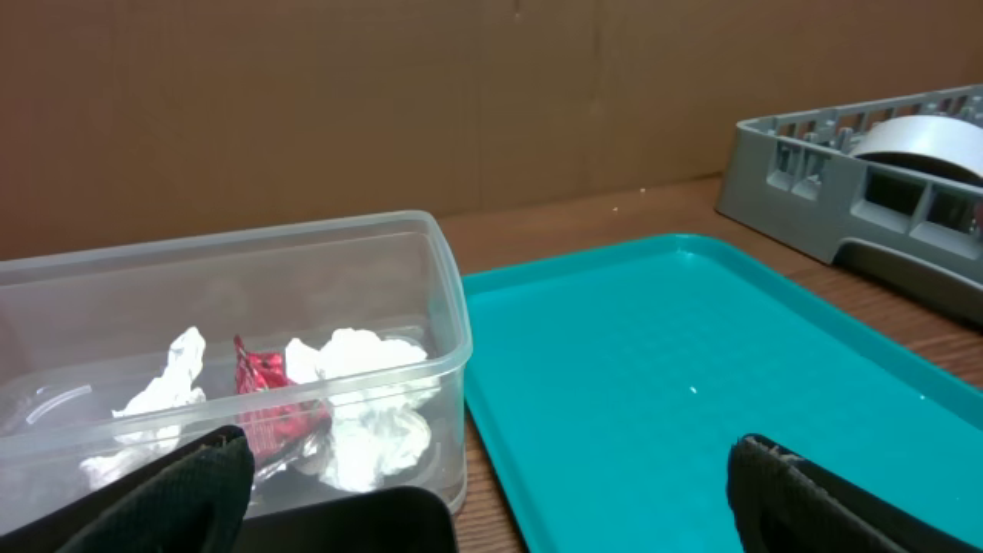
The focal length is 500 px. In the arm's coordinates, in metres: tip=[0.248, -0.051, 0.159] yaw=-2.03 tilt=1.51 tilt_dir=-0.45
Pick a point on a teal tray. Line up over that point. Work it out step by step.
Teal tray: at (691, 369)
Spot straight below the gripper: below the picture
Gap right in the picture ≈ 0.138 m
Gap up in the picture ≈ 0.214 m
Picture right, in the arm's axes = (cos(yaw), sin(yaw)) = (cos(-2.03), sin(-2.03)) = (-0.443, -0.896)
Picture up, in the arm's axes = (-sin(yaw), cos(yaw)) = (0.896, -0.443)
Move = gap right · picture right + gap up · picture up = 0.138 · (-0.443, -0.896) + 0.214 · (0.896, -0.443) = (0.131, -0.218) m
Goal = tip + move = (0.248, -0.051) + (0.131, -0.218) = (0.379, -0.269) m
Distance to move = √(0.131² + (-0.218)²) = 0.254 m
Lined up already (within 0.02 m)? 0.254 ≥ 0.02, so no
